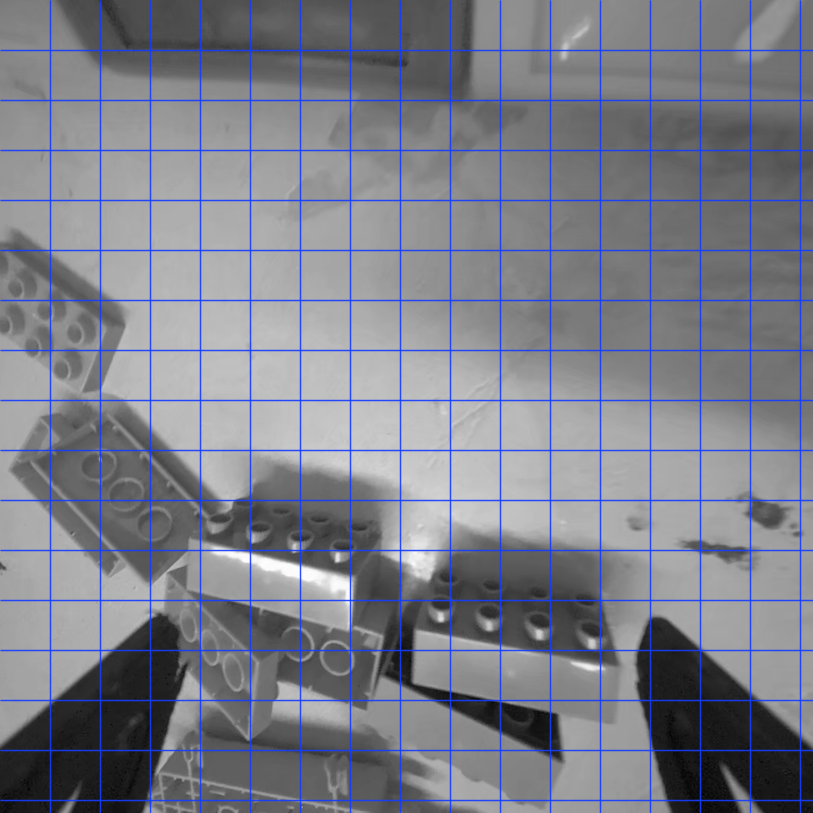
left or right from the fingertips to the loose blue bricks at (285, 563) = left
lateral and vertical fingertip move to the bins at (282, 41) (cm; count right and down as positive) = [-3.3, -11.0]
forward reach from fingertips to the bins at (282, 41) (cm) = 9.8
